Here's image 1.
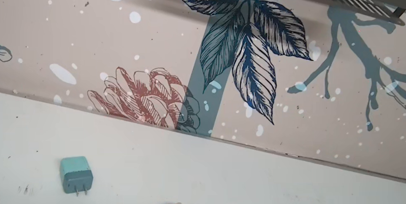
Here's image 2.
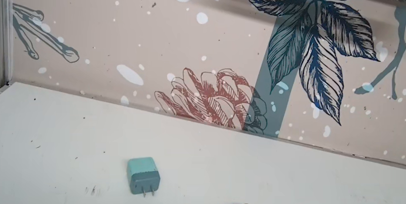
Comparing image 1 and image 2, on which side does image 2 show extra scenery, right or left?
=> Left
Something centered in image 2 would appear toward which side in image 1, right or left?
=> Left
